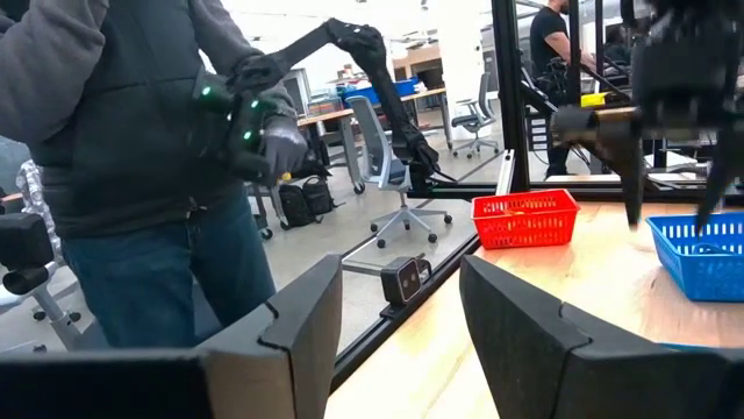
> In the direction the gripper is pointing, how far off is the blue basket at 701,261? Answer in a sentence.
In the gripper's forward direction, the gap from the tips to the blue basket at 701,261 measures 0.23 metres.
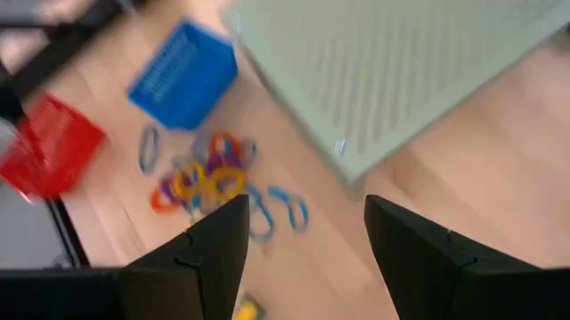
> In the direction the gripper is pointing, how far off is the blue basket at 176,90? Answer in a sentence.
In the gripper's forward direction, the gap from the tips to the blue basket at 176,90 measures 0.40 metres.
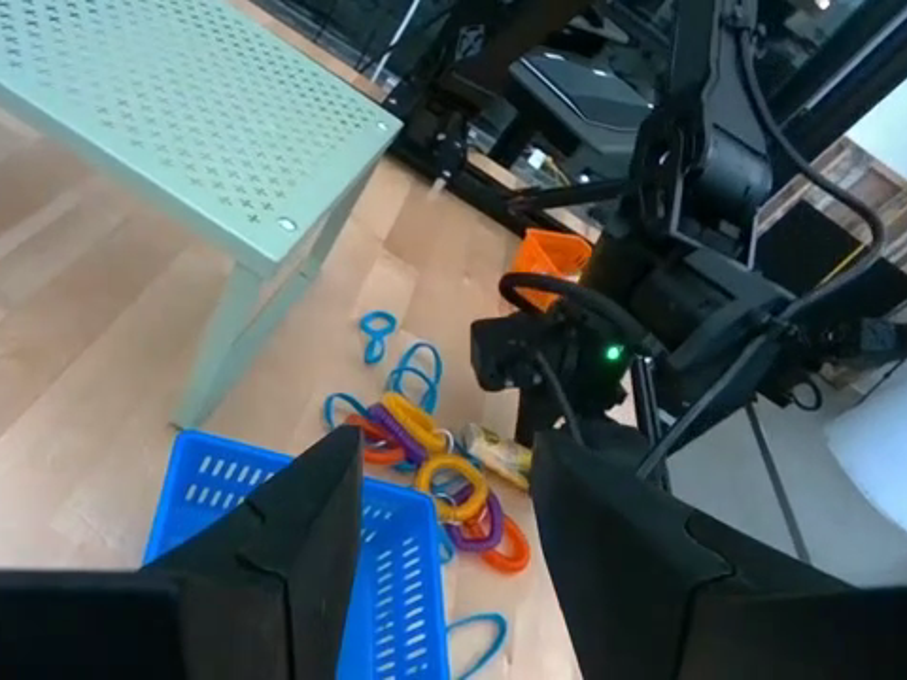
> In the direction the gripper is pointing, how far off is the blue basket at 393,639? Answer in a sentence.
In the gripper's forward direction, the gap from the tips to the blue basket at 393,639 measures 0.17 metres.
